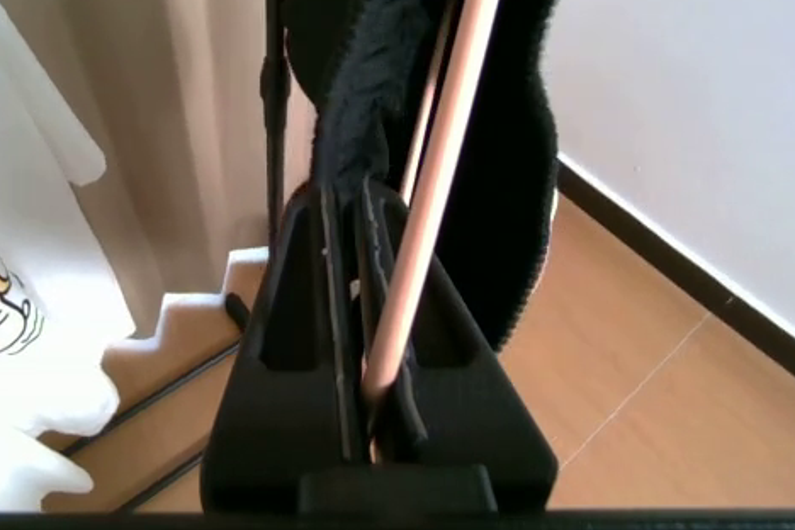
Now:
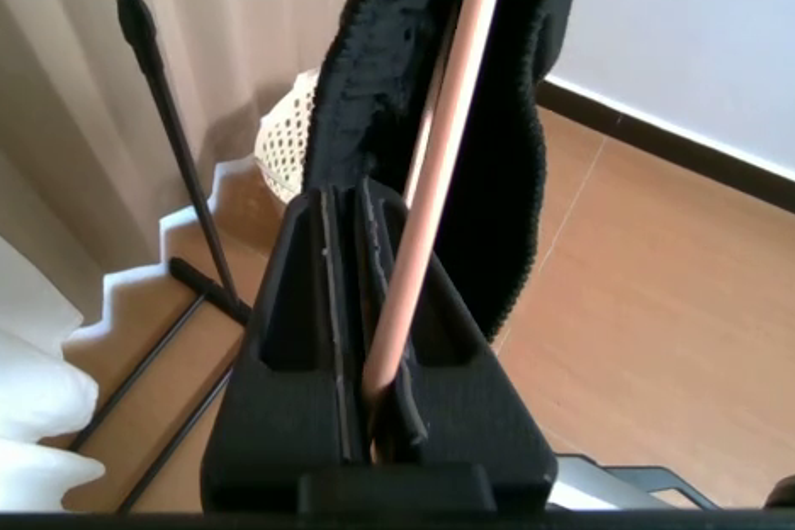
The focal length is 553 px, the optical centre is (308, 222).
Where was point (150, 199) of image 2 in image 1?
[229, 230]
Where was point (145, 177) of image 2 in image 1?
[231, 211]
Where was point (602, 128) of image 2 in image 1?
[706, 302]
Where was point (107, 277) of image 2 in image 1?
[168, 296]
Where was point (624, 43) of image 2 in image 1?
[755, 224]
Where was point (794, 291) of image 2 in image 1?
out of view
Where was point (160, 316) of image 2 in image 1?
[201, 346]
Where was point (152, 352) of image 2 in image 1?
[181, 379]
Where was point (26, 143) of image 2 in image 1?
[137, 152]
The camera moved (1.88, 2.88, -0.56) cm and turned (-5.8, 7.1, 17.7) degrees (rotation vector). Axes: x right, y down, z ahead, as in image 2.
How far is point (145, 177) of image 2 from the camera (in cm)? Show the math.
In image 1: (231, 211)
Lens distortion: small
With the camera's turn undone = (231, 211) rotated by (5.8, -7.1, -17.7) degrees = (152, 190)
Parallax in y = 190 - 177 = 13 px
Pixels from centre = 190 - 222 = -32 px
Depth = (focal length * move down - pixels from centre * move ahead) / parallax = (553 * 2.88 - (-32) * (-0.56)) / 13 = (1592.64 - 17.92) / 13 = 1574.72 / 13 = 121.1 cm
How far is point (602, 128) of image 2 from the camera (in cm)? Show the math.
In image 1: (706, 302)
Lens distortion: small
With the camera's turn undone = (706, 302) rotated by (5.8, -7.1, -17.7) degrees = (608, 137)
Parallax in y = 137 - 128 = 9 px, too small to triangulate
Depth: about 145.3 cm
